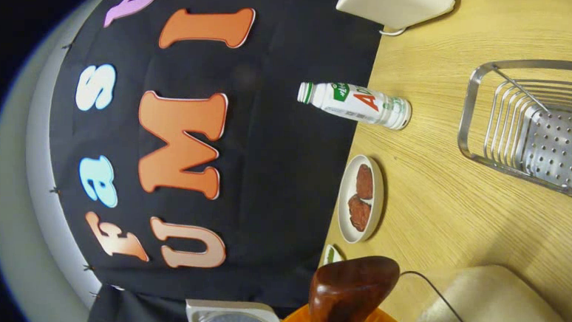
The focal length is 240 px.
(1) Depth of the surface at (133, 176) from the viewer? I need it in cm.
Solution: Depth: 80 centimeters.
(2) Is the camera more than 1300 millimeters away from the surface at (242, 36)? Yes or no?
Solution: No.
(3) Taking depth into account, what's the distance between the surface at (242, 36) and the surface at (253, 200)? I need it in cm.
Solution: Roughly 65 centimeters.
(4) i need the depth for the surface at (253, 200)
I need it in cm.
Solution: I'd say 86 centimeters.
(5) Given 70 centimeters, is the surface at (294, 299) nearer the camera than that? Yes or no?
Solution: No.
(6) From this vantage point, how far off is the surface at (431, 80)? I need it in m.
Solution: Approximately 0.33 meters.
